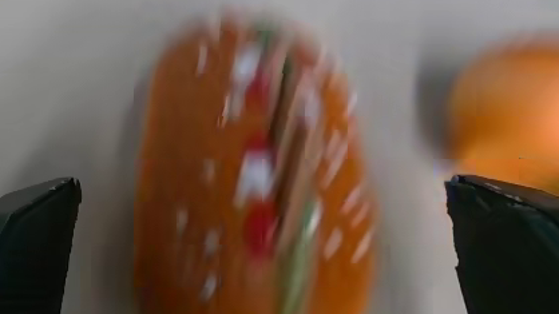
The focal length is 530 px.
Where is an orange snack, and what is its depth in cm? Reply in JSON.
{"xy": [253, 277], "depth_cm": 9.8}
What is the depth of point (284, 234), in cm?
10.2
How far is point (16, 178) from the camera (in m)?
0.11
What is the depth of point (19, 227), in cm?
7.2
